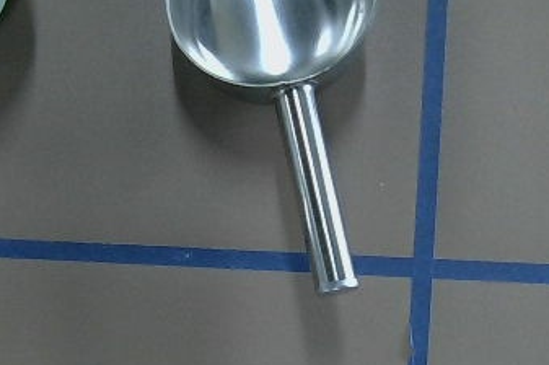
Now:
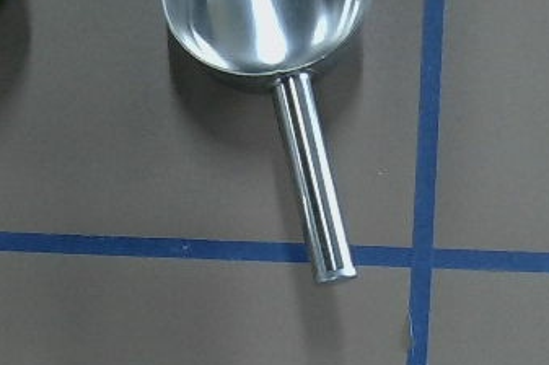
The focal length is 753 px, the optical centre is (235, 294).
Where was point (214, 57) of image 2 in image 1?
[218, 68]
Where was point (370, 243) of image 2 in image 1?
[371, 253]
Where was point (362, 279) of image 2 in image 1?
[363, 289]
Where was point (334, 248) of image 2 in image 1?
[336, 258]
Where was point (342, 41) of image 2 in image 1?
[346, 54]
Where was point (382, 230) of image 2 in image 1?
[383, 240]
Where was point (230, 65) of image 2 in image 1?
[234, 76]
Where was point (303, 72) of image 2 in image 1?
[307, 84]
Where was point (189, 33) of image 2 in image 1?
[194, 43]
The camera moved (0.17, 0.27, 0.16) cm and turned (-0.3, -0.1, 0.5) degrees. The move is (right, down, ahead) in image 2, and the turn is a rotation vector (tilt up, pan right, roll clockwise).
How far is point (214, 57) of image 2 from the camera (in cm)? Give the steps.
In image 1: (218, 68)
Lens distortion: small
Corrected for the turn = (218, 68) rotated by (0.3, 0.1, -0.5) degrees = (217, 64)
Disparity in y = 64 − 57 = 7 px, too small to triangulate
Depth ≈ 34.5 cm
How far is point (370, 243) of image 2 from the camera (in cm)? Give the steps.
In image 1: (371, 253)
Lens distortion: small
Corrected for the turn = (371, 253) rotated by (0.3, 0.1, -0.5) degrees = (372, 248)
Disparity in y = 248 − 243 = 5 px, too small to triangulate
Depth ≈ 37.5 cm
